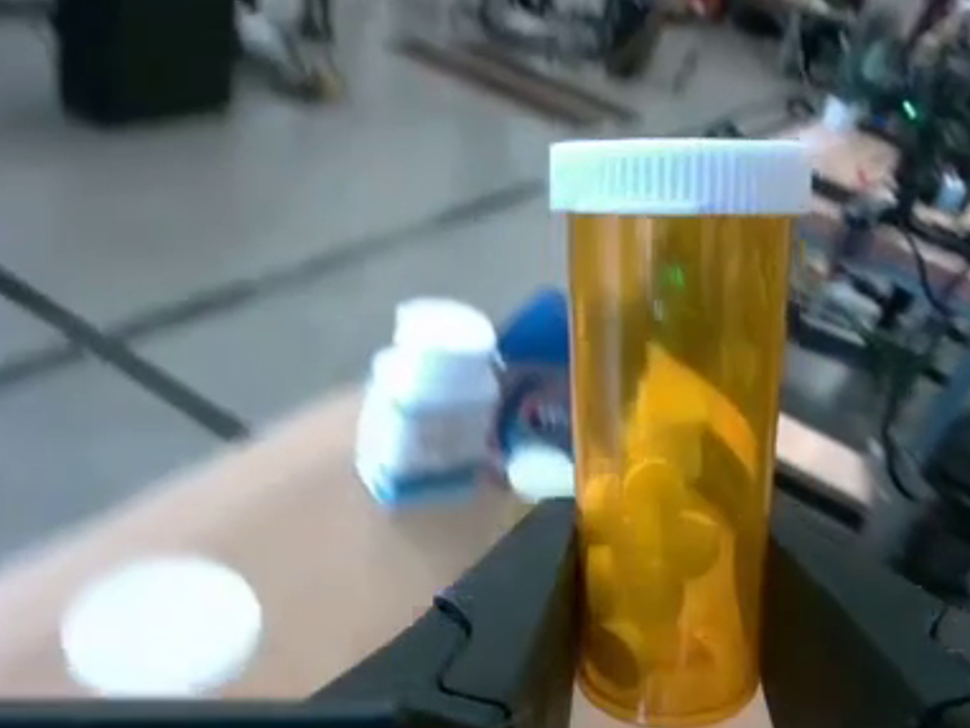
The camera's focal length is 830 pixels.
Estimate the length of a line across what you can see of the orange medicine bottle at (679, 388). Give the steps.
Real size ≈ 6.6 cm
Endpoints: (679, 141), (679, 726)
Size in pixels = 726 − 141 = 585 px
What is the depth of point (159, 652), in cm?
20.5
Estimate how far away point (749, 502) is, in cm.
9.4
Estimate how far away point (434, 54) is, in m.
4.969
